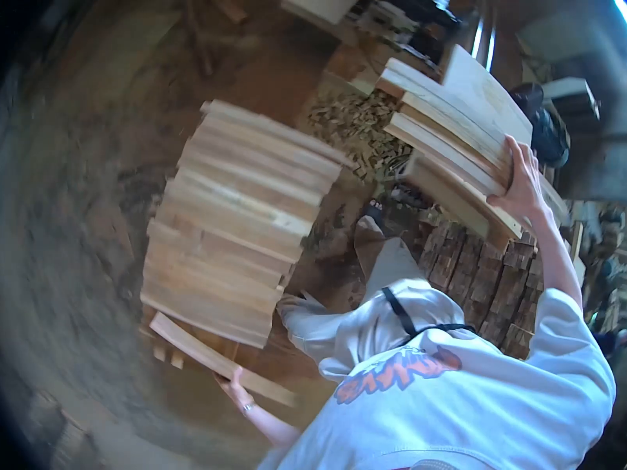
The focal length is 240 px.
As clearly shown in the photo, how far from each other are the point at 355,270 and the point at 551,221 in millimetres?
1119

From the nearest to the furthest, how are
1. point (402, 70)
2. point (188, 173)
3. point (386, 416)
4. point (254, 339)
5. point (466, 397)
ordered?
point (466, 397)
point (386, 416)
point (402, 70)
point (188, 173)
point (254, 339)

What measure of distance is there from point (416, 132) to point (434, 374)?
34.4 centimetres

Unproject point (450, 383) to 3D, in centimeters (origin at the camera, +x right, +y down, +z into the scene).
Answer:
(14.1, 15.9, 18.8)

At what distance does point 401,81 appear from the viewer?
0.310 metres

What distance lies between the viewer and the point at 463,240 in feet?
3.200

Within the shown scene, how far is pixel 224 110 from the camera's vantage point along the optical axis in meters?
0.645

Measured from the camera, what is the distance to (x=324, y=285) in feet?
4.318

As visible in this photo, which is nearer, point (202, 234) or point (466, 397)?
point (466, 397)

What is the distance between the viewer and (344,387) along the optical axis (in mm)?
299

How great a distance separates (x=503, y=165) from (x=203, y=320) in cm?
88.0

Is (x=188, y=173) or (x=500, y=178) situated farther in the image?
(x=188, y=173)

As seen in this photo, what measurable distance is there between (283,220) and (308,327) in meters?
0.347

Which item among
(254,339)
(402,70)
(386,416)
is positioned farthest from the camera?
(254,339)

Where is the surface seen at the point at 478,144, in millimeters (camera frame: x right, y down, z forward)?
(274, -157, 315)

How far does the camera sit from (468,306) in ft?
2.765

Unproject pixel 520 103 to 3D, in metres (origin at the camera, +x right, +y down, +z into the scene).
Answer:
(0.882, -0.590, 0.634)

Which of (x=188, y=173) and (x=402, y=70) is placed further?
(x=188, y=173)

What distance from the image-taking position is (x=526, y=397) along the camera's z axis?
0.356 ft

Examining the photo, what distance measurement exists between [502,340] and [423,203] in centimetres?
61.6

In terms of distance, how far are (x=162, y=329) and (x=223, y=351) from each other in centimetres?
44.0

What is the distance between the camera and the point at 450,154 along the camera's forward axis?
1.076ft

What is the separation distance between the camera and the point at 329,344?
57.3 cm
